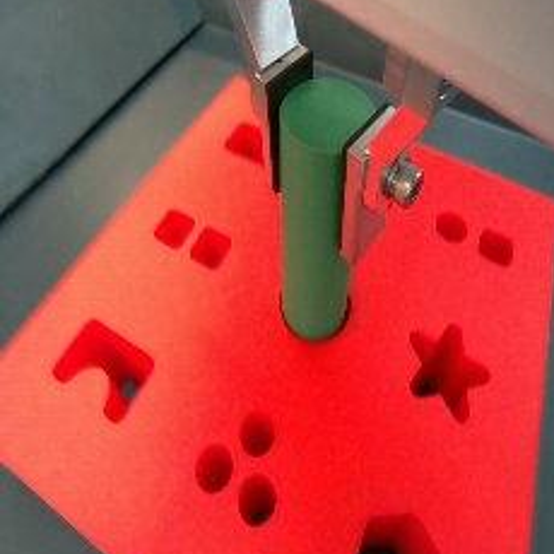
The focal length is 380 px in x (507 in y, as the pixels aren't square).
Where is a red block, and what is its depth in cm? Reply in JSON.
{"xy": [162, 401], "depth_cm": 16.2}
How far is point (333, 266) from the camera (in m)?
0.147
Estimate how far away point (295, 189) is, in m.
0.126
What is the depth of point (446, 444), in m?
0.155
